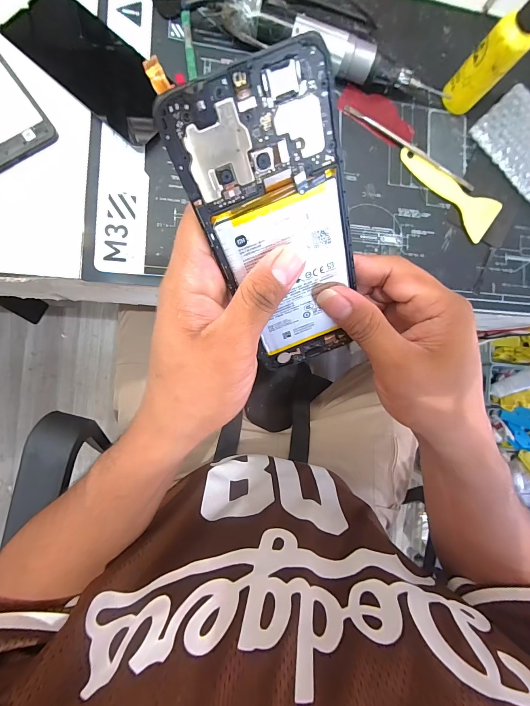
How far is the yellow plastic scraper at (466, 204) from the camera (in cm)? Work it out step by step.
Edge pixels: (400, 156), (496, 218)
Physical span parallel to the image plane ≈ 12.3 cm
Apparent span = sqrt((496 - 400)^2 + (218 - 156)^2) = 114 px
Focal length ≈ 320 px
Depth = focal length * physical span / apparent span = 320 * 12.3 / 114 = 34.5 cm
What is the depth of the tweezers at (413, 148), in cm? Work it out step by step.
Edge pixels: (344, 107), (473, 188)
Physical span parallel to the image plane ≈ 16.2 cm
Apparent span = sqrt((473 - 344)^2 + (188 - 107)^2) = 152 px
Depth = focal length * physical span / apparent span = 320 * 16.2 / 152 = 34.1 cm
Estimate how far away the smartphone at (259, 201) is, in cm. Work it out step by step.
Edge pixels: (229, 66), (350, 341)
Physical span parallel to the image plane ≈ 16.5 cm
Apparent span = sqrt((350 - 229)^2 + (341 - 66)^2) = 300 px
Depth = focal length * physical span / apparent span = 320 * 16.5 / 300 = 17.6 cm
